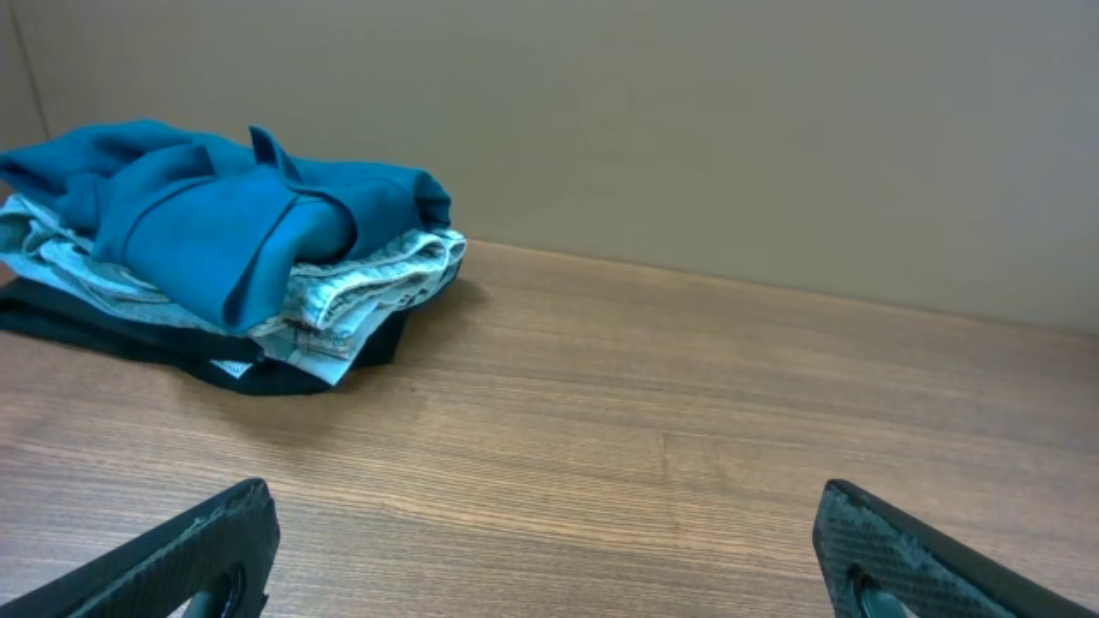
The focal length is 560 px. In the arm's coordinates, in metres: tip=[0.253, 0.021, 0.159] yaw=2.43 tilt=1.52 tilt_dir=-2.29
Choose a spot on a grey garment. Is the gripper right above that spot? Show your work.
Grey garment: at (346, 297)
Spot straight below the gripper: below the picture
Gap right in the picture ~ -0.111 m
Gap up in the picture ~ 0.239 m
Picture right, in the arm's axes = (cos(yaw), sin(yaw)) = (cos(2.43), sin(2.43)) = (-0.757, 0.653)
Picture up, in the arm's axes = (-sin(yaw), cos(yaw)) = (-0.653, -0.757)
Move = gap right * picture right + gap up * picture up = -0.111 * (-0.757, 0.653) + 0.239 * (-0.653, -0.757) = (-0.072, -0.253) m
New position = tip + move = (0.253, 0.021) + (-0.072, -0.253) = (0.181, -0.232) m
Length of the move = sqrt((-0.072)**2 + (-0.253)**2) = 0.263 m
Lined up (within 0.02 m)? 0.263 >= 0.02, so no
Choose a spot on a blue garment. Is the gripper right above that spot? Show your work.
Blue garment: at (203, 212)
Spot straight below the gripper: below the picture
Gap right in the picture ~ -0.191 m
Gap up in the picture ~ 0.237 m
Picture right, in the arm's axes = (cos(yaw), sin(yaw)) = (cos(2.43), sin(2.43)) = (-0.757, 0.653)
Picture up, in the arm's axes = (-sin(yaw), cos(yaw)) = (-0.653, -0.757)
Move = gap right * picture right + gap up * picture up = -0.191 * (-0.757, 0.653) + 0.237 * (-0.653, -0.757) = (-0.010, -0.304) m
New position = tip + move = (0.253, 0.021) + (-0.010, -0.304) = (0.243, -0.283) m
Length of the move = sqrt((-0.010)**2 + (-0.304)**2) = 0.304 m
Lined up (within 0.02 m)? 0.304 >= 0.02, so no
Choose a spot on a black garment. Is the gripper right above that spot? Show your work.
Black garment: at (43, 315)
Spot straight below the gripper: below the picture
Gap right in the picture ~ -0.322 m
Gap up in the picture ~ 0.258 m
Picture right, in the arm's axes = (cos(yaw), sin(yaw)) = (cos(2.43), sin(2.43)) = (-0.757, 0.653)
Picture up, in the arm's axes = (-sin(yaw), cos(yaw)) = (-0.653, -0.757)
Move = gap right * picture right + gap up * picture up = -0.322 * (-0.757, 0.653) + 0.258 * (-0.653, -0.757) = (0.075, -0.406) m
New position = tip + move = (0.253, 0.021) + (0.075, -0.406) = (0.328, -0.385) m
Length of the move = sqrt(0.075**2 + (-0.406)**2) = 0.413 m
Lined up (within 0.02 m)? 0.413 >= 0.02, so no
